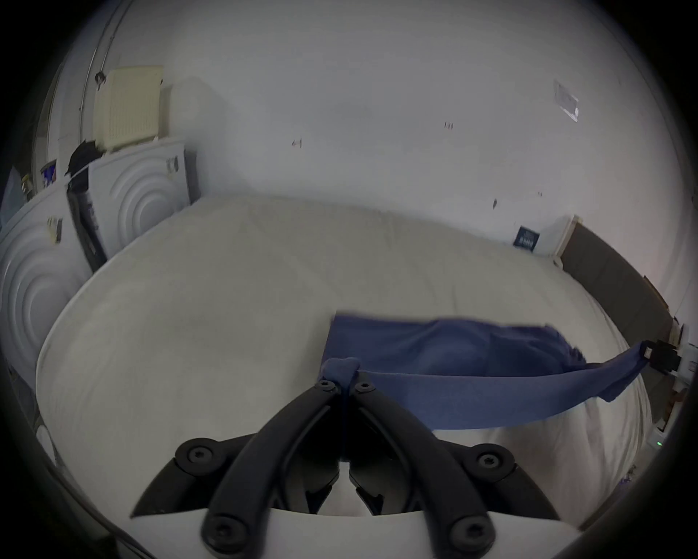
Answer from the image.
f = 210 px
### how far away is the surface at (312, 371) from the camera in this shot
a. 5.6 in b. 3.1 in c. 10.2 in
c.

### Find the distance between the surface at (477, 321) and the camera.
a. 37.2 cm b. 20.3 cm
a.

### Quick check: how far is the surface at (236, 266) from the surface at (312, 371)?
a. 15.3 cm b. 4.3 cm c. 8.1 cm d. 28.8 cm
d.

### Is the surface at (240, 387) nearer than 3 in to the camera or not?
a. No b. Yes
a.

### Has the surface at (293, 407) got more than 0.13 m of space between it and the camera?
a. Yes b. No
b.

